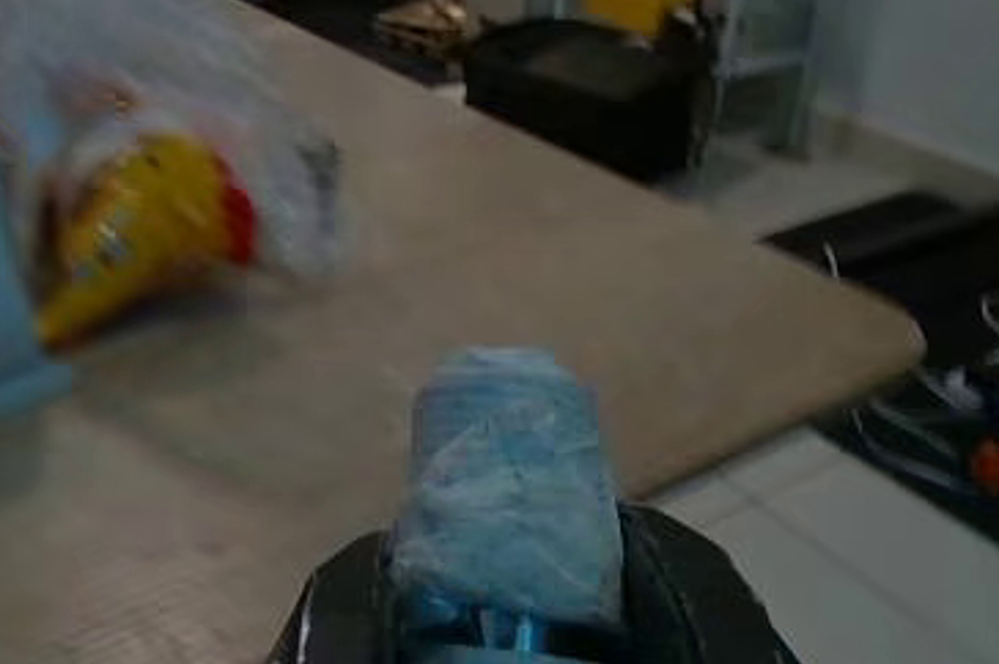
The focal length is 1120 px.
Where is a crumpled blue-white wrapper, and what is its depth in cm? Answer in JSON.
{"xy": [503, 470], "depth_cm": 9.8}
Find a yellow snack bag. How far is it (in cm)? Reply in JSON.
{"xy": [135, 226], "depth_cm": 36.3}
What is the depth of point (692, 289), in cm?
43.4
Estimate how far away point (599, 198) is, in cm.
50.7
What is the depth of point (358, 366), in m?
0.385
